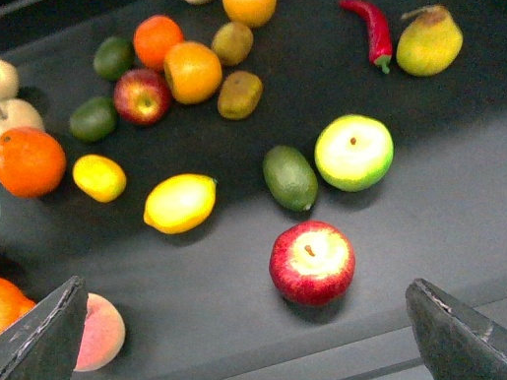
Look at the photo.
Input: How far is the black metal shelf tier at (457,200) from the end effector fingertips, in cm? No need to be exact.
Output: 43 centimeters.
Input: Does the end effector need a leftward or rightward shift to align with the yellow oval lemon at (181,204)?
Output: Left.
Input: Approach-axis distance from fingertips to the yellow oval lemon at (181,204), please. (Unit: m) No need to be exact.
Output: 0.31 meters.
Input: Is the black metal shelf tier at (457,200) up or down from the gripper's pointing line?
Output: Down.
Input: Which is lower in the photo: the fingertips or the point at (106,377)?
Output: The point at (106,377).
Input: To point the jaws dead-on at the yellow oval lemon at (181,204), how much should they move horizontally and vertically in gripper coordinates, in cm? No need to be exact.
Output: 4 centimeters to the left and 15 centimeters down.
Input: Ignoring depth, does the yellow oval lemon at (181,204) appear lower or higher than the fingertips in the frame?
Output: Higher.
